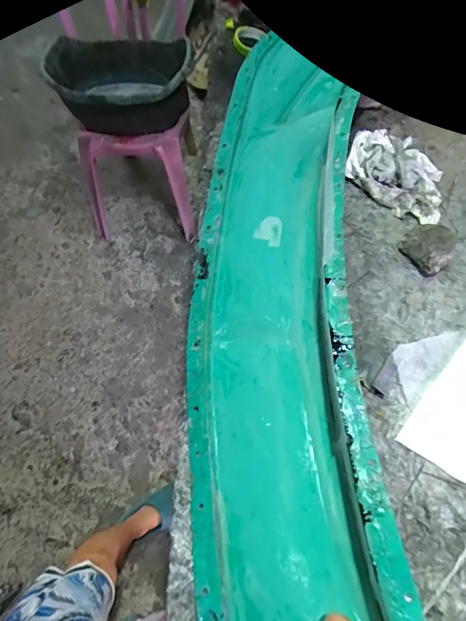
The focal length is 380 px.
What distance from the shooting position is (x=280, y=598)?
1.485 feet

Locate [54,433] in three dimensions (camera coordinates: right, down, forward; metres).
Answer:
(-0.628, 0.430, 1.325)

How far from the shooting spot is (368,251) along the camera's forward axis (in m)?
0.74

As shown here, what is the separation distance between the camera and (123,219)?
1.75 meters

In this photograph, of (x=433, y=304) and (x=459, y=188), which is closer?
(x=433, y=304)

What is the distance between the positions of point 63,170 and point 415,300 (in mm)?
1749

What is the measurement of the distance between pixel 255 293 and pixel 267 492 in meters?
0.31

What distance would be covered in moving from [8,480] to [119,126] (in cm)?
121.1

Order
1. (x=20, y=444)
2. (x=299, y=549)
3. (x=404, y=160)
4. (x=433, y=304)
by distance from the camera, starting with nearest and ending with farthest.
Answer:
(x=299, y=549)
(x=433, y=304)
(x=404, y=160)
(x=20, y=444)

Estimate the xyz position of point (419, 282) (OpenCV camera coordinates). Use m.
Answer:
(0.350, -0.053, 0.710)

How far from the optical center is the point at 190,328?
0.62 m

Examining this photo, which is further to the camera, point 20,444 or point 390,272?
point 20,444

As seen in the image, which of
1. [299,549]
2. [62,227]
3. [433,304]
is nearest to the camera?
[299,549]

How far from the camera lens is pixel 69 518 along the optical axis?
3.981 ft

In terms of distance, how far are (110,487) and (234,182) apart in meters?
1.07

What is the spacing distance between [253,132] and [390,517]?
2.335ft

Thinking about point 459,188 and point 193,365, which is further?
point 459,188

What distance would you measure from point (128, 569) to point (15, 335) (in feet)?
3.10

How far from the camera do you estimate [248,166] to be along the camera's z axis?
740 mm

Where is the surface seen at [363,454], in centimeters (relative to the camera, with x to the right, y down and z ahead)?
(15.8, 17.4, 45.8)

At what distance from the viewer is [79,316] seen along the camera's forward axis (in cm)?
152.6

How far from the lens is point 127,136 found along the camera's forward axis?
1.24m

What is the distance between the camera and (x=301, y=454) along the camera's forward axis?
1.747 feet
